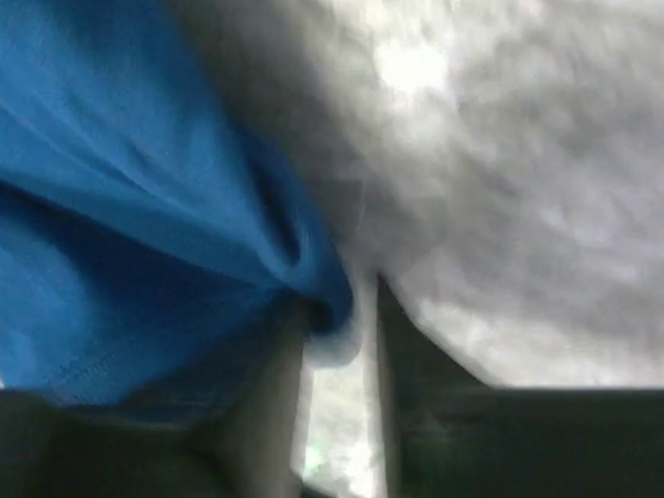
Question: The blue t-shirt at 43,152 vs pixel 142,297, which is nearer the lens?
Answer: the blue t-shirt at 43,152

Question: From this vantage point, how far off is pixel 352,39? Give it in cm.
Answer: 9.8 cm

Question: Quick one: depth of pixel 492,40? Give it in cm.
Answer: 8.9 cm

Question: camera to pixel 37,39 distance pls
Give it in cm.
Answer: 9.9 cm

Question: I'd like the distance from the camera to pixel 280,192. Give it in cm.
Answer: 12.3 cm

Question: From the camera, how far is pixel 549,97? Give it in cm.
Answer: 9.3 cm

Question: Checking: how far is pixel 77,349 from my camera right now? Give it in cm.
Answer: 16.1 cm

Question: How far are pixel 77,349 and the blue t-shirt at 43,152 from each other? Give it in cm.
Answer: 5.5 cm

